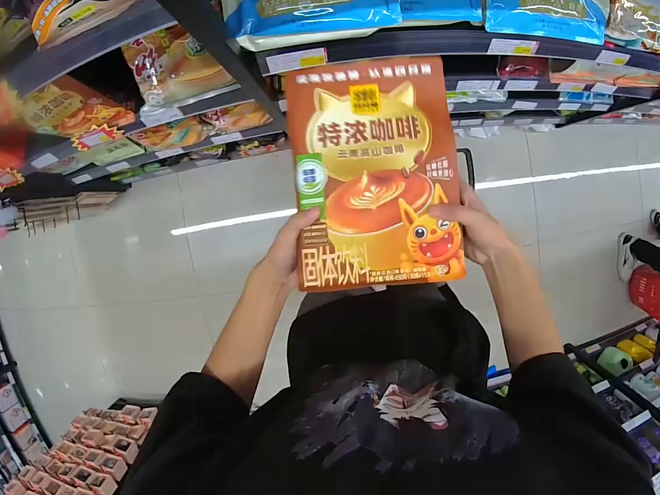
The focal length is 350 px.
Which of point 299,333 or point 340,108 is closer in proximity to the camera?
point 340,108

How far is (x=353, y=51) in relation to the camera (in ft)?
1.579

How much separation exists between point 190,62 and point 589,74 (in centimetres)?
91.0

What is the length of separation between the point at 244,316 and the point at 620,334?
6.269 ft

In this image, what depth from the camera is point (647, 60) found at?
435 mm

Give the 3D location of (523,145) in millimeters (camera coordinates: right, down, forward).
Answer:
(841, -438, 1302)

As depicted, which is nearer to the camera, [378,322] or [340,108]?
[340,108]

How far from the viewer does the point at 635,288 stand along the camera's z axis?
4.205 feet

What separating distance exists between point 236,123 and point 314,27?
51.3 centimetres

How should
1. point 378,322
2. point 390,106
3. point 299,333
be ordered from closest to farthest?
1. point 390,106
2. point 378,322
3. point 299,333

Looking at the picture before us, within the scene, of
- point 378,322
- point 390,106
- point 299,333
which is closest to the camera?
point 390,106

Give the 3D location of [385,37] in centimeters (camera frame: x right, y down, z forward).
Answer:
(8.4, -32.1, 45.9)

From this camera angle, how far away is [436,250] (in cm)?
39.0

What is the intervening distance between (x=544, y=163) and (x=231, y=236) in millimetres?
1415

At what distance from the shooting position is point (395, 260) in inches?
15.69

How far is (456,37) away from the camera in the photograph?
0.451 m

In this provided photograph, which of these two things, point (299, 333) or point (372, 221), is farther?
point (299, 333)

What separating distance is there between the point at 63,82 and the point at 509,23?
72.0 centimetres

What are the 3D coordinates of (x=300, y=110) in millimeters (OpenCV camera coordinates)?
(-37, -164, 396)

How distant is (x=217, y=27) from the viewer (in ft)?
1.162

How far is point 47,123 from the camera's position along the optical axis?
47.6 centimetres

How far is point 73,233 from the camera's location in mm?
1503

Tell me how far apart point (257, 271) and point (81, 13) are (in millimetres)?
388
